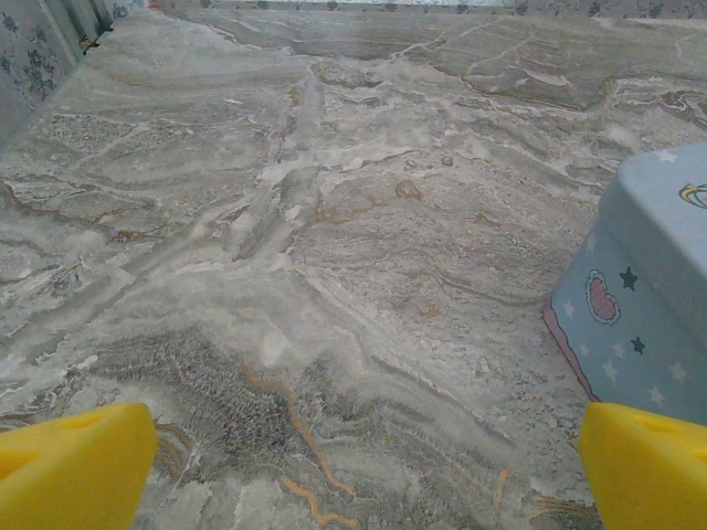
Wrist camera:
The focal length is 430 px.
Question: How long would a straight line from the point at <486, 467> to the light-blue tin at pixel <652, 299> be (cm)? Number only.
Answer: 7

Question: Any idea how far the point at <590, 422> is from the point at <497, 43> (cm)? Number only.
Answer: 32

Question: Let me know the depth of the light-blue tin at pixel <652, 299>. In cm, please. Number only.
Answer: 12

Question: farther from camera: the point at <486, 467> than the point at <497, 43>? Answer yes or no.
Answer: no

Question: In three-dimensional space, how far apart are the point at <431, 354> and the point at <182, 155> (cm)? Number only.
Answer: 18

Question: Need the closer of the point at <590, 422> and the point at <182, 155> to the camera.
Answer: point at <590, 422>

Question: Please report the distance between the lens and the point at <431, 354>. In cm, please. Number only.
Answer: 17

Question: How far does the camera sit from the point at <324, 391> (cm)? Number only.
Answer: 16

